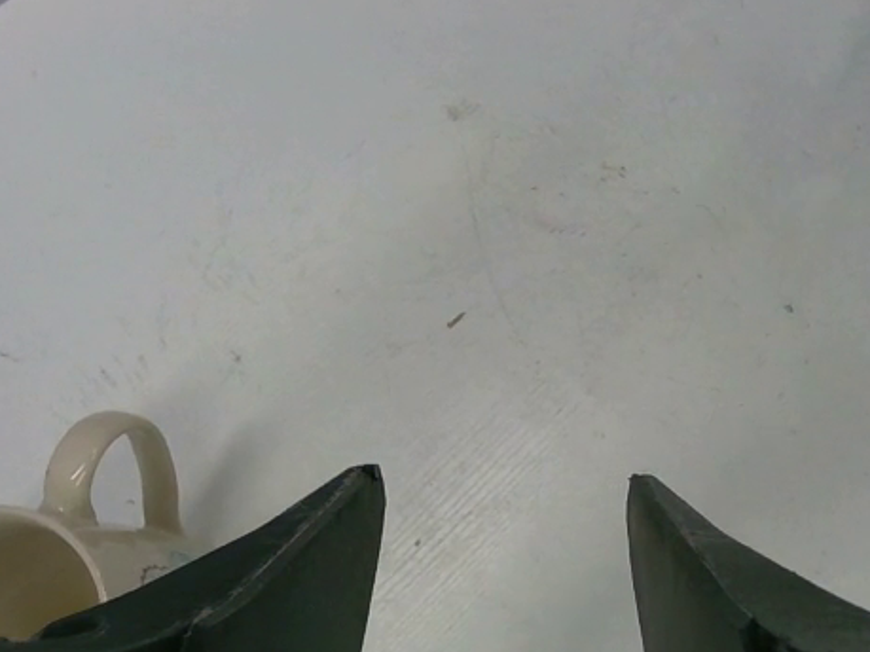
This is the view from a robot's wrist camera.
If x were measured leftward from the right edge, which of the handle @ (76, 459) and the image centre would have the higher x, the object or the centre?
The object.

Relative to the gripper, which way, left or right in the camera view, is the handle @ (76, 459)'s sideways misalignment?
Left.

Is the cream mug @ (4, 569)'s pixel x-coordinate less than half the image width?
Yes.

